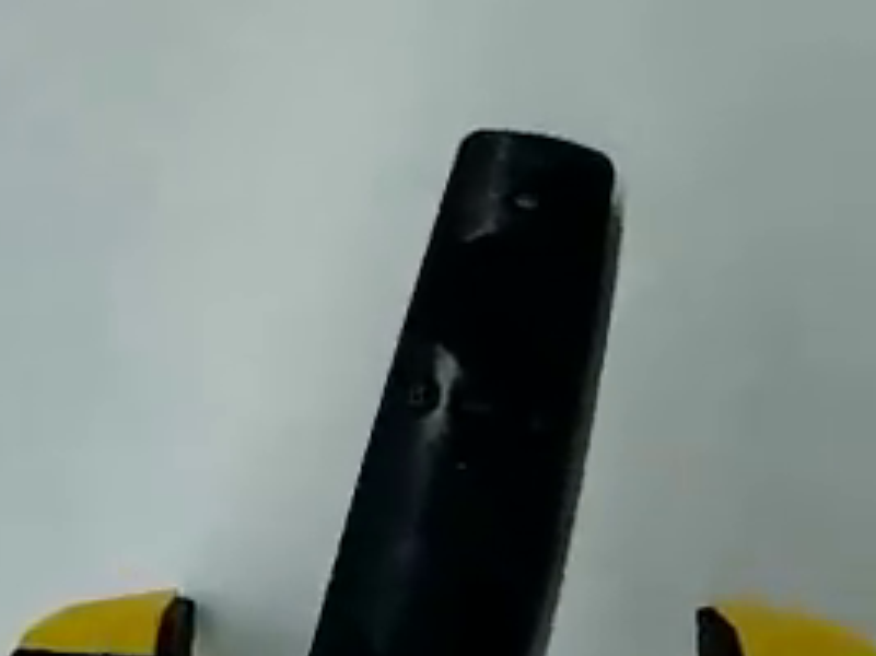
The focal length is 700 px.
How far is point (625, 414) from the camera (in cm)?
14.1
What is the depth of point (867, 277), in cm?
15.7
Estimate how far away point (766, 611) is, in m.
0.095
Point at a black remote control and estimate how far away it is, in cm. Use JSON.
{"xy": [454, 542], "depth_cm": 11.6}
